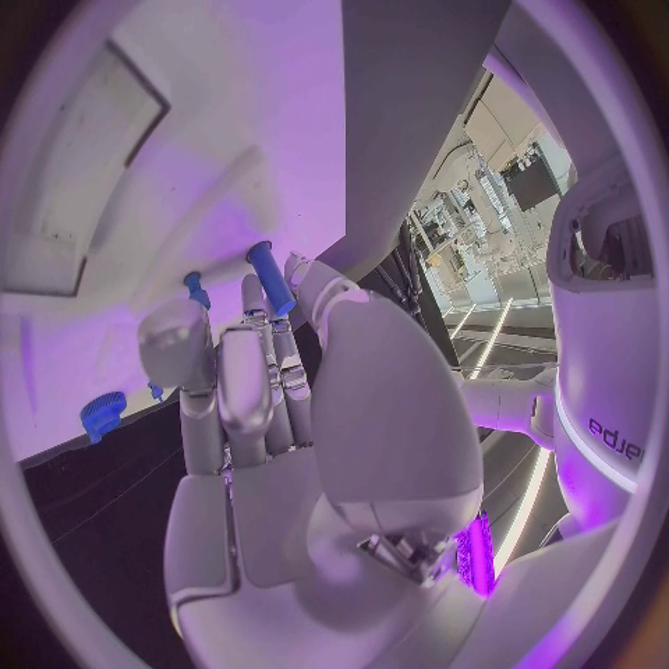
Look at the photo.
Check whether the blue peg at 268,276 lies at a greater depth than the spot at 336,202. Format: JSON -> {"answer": false}
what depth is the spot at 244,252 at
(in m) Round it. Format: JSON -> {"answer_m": 0.12}
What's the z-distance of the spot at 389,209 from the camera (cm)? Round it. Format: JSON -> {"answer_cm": 25}
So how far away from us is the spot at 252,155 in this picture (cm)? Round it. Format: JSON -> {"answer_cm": 7}
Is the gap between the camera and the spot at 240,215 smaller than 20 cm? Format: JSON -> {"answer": true}
